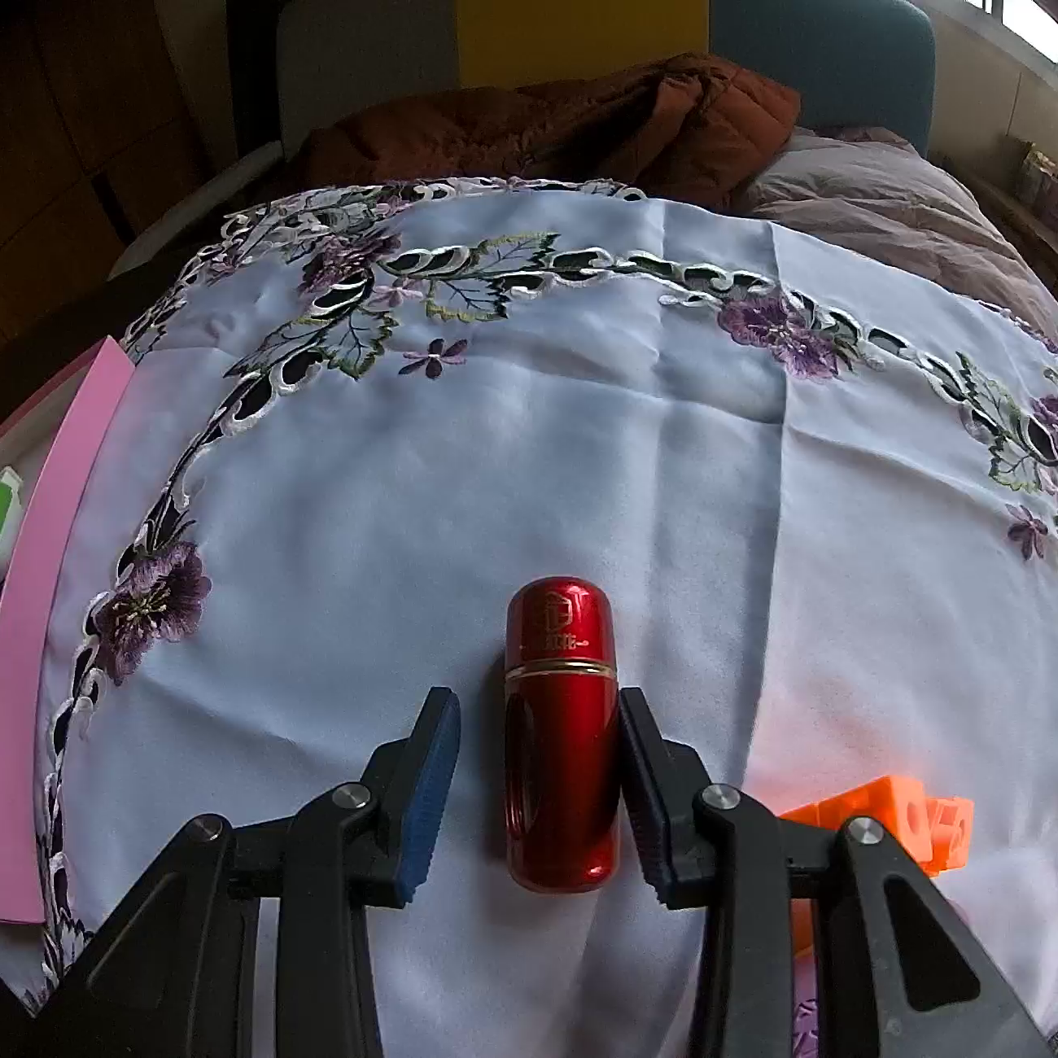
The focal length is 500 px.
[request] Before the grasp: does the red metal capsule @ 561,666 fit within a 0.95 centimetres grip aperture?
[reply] nope
